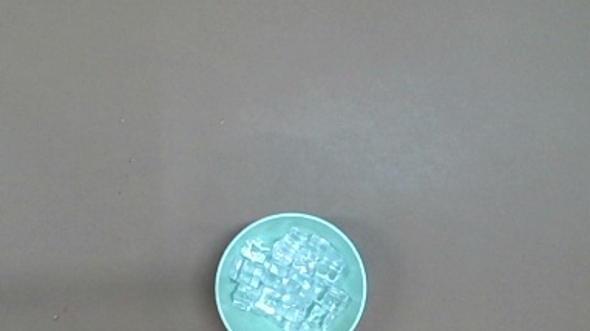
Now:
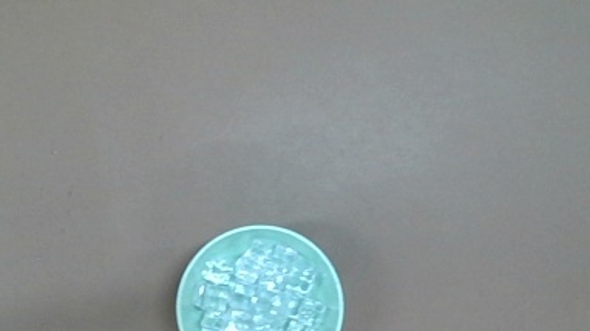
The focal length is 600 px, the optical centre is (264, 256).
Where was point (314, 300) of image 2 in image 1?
[338, 289]
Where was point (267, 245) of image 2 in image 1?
[304, 233]
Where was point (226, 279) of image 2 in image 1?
[262, 258]
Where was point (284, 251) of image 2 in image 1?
[319, 241]
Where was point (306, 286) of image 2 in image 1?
[334, 276]
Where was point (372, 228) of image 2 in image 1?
[401, 232]
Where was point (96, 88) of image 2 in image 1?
[169, 68]
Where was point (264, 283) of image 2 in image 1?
[297, 267]
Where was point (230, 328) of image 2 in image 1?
[260, 303]
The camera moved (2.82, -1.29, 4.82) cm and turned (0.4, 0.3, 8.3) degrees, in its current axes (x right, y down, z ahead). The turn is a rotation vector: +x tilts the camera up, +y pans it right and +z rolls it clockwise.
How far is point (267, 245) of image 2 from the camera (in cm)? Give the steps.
Same point in image 1: (304, 233)
Lens distortion: small
With the camera's turn undone = (304, 233) rotated by (-0.4, -0.3, -8.3) degrees = (297, 232)
Disparity in x = 297 - 267 = 30 px
Pixels from centre = 297 - 264 = 33 px
Depth = (focal length · move right - pixels from centre · move ahead) / disparity = (600 · 2.82 - 33 · 4.82) / 30 = (1692 - 159.06) / 30 = 1532.94 / 30 = 51.1 cm
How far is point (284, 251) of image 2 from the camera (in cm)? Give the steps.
Same point in image 1: (319, 241)
Lens distortion: small
With the camera's turn undone = (319, 241) rotated by (-0.4, -0.3, -8.3) degrees = (313, 238)
Disparity in x = 313 - 284 = 29 px
Pixels from centre = 313 - 264 = 49 px
Depth = (focal length · move right - pixels from centre · move ahead) / disparity = (600 · 2.82 - 49 · 4.82) / 29 = (1692 - 236.18) / 29 = 1455.82 / 29 = 50.2 cm
